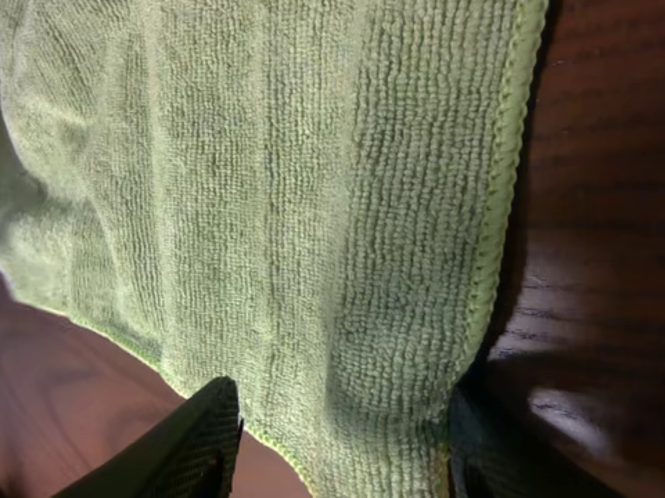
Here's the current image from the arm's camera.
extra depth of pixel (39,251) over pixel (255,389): 7.5cm
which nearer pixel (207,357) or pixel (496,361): pixel (496,361)
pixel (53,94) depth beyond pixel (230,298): 4.0cm
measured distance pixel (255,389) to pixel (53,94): 13.7cm
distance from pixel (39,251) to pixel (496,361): 20.4cm
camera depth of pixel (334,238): 10.4cm
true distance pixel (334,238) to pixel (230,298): 4.5cm
